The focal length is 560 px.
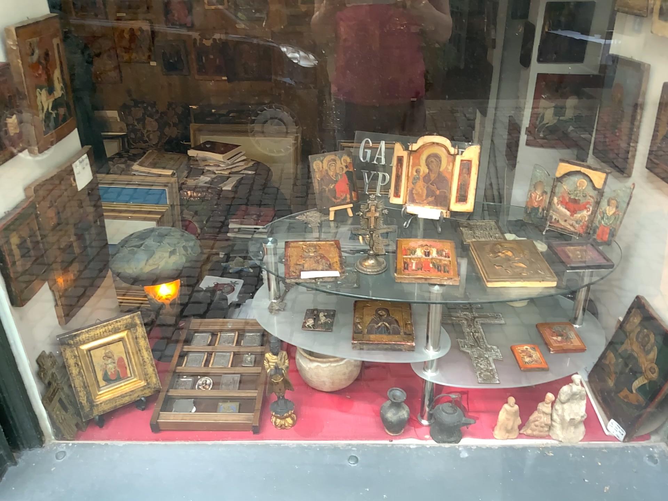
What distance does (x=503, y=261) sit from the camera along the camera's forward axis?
1.21 meters

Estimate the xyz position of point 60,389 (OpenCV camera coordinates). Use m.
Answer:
(-0.64, 0.33, 1.32)

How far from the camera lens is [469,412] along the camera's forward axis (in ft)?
4.57

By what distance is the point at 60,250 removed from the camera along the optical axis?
1.31 metres

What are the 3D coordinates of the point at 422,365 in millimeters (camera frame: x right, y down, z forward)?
(225, 272, 1322)

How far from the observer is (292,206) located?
1.02 meters

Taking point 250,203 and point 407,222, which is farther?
point 407,222

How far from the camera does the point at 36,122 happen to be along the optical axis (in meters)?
1.13

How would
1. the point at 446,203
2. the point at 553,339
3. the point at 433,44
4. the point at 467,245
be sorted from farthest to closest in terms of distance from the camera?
the point at 553,339 → the point at 467,245 → the point at 446,203 → the point at 433,44

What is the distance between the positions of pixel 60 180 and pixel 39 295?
0.87ft

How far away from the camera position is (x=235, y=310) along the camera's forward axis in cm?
144

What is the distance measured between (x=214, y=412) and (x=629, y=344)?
40.8 inches

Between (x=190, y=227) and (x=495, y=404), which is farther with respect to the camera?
(x=495, y=404)

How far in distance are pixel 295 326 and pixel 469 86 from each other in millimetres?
758

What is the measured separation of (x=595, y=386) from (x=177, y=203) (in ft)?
3.67

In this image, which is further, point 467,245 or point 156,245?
point 156,245

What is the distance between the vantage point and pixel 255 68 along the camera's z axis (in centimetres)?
90

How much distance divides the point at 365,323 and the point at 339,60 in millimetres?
688

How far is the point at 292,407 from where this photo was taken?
4.66 feet

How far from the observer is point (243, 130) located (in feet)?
3.12

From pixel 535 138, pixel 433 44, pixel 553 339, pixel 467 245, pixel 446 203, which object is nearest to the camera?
pixel 433 44

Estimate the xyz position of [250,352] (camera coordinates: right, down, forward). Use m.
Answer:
(-0.22, 0.29, 1.58)

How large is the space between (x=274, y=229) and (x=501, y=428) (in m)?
0.73
